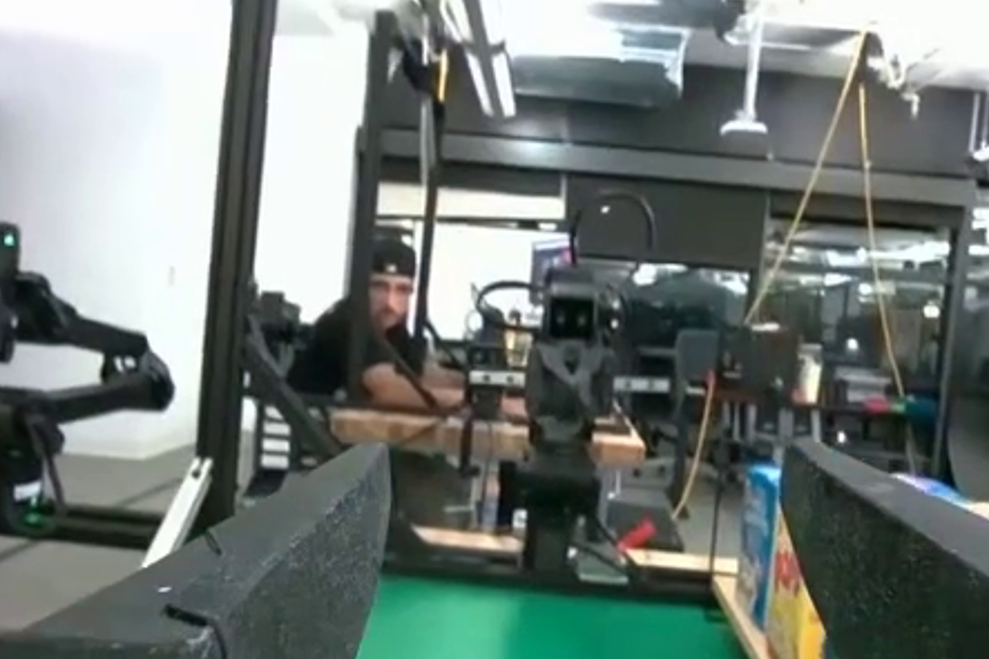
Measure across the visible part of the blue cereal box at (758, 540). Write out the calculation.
Actual span ≈ 12.6 cm
Opposite edges: (751, 616), (767, 463)
Span in the image = √((767 − 751)² + (616 − 463)²) = 154 px
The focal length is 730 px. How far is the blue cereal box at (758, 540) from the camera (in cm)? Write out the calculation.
Distance from the camera = focal length × actual span / span in the image = 730 × 12.6 / 154 = 59.7 cm
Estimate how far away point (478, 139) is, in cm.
454.8
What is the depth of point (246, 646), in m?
0.063
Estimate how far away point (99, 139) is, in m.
4.066
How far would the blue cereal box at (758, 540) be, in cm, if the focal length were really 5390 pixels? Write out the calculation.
Distance from the camera = focal length × actual span / span in the image = 5390 × 12.6 / 154 = 441.0 cm
